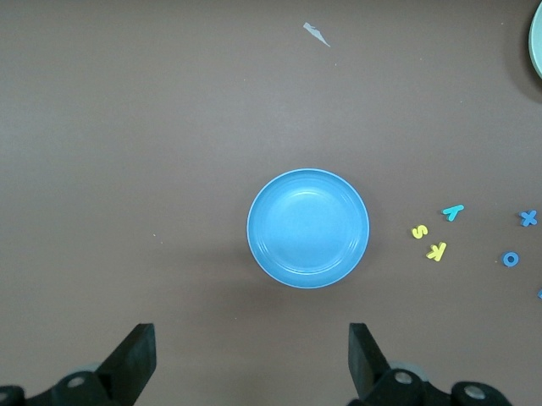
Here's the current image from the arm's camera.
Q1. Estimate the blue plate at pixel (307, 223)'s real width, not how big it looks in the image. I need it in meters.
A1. 0.196 m.

